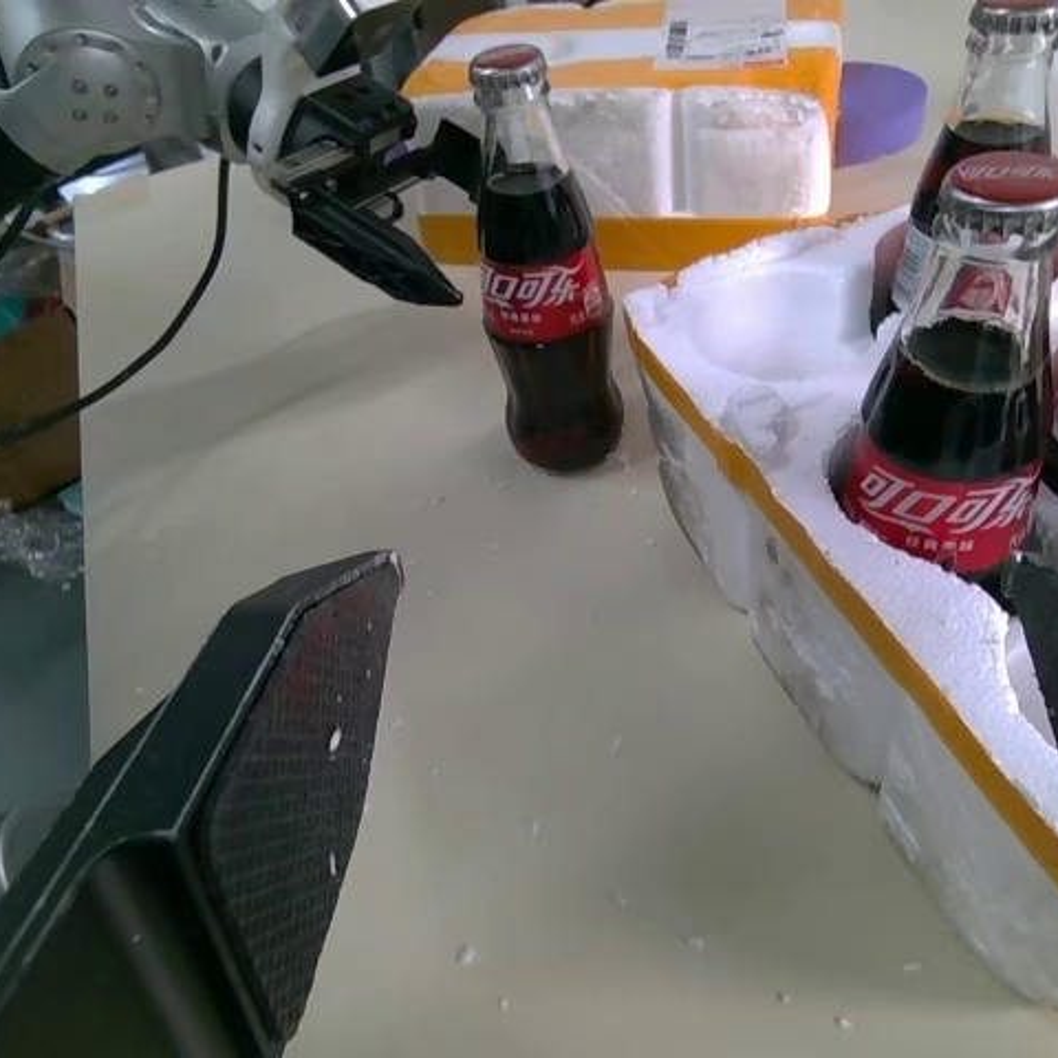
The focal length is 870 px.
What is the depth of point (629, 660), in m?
0.329
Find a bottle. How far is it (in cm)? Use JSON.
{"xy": [538, 263], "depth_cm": 32.6}
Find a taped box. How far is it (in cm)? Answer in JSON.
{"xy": [907, 671], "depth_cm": 20.7}
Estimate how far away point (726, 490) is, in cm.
28.1
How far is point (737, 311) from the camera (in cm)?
32.6
